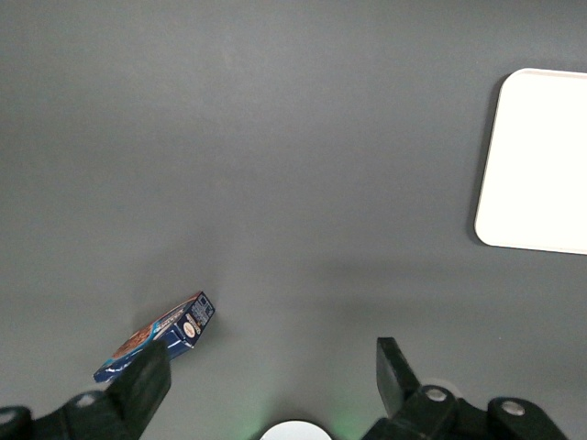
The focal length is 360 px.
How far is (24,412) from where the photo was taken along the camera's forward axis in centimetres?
9.9

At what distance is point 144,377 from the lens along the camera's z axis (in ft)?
0.41

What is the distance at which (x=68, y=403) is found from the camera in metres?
0.10

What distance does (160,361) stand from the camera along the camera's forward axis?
14.0 cm

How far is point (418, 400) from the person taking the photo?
0.10 meters
